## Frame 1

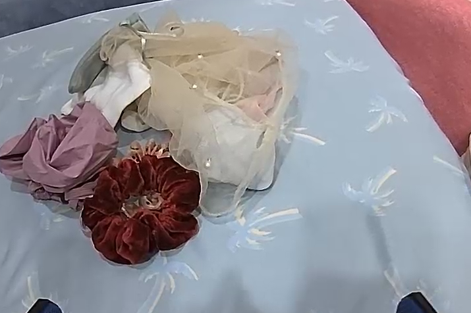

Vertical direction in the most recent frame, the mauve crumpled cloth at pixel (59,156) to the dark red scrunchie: down.
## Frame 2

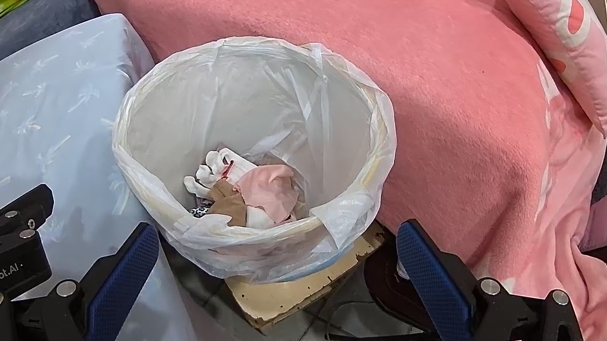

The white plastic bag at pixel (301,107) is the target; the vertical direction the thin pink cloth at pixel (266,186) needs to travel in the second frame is up.
